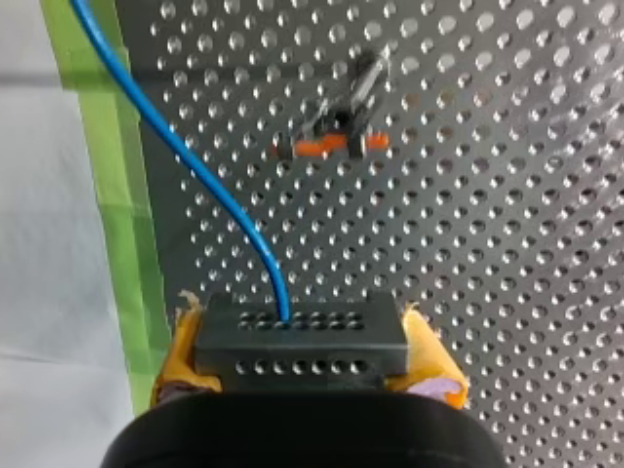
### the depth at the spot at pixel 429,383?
11.9 centimeters

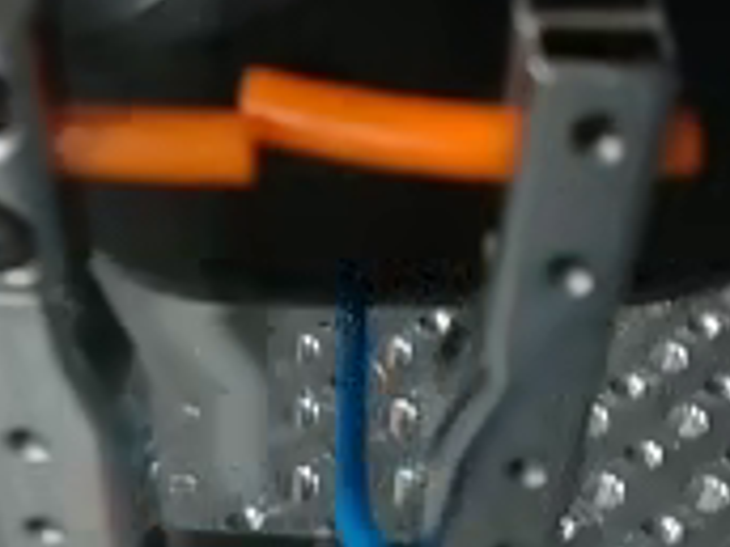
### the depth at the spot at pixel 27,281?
6.2 centimeters

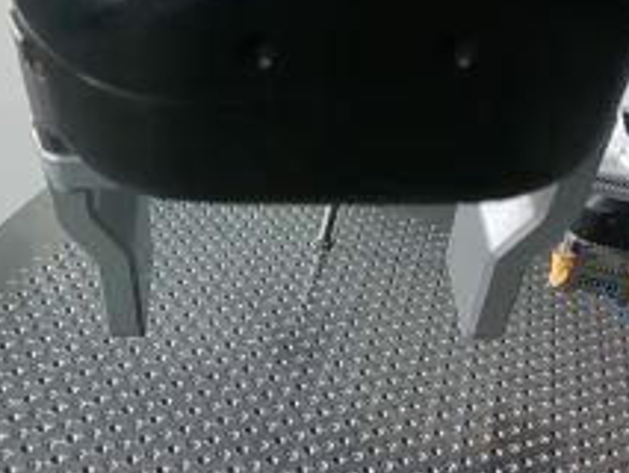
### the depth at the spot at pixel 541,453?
63.1 centimeters

